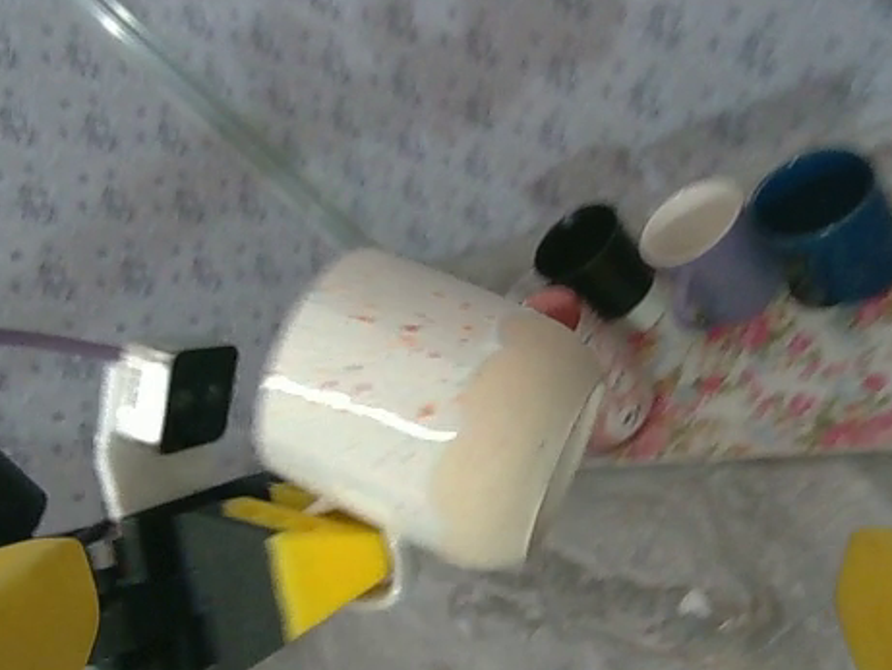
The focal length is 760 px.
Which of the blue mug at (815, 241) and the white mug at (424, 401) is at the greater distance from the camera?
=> the blue mug
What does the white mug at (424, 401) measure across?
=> 0.104 m
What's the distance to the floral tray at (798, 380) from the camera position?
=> 0.544 m
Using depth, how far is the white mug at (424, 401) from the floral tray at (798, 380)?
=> 0.409 m
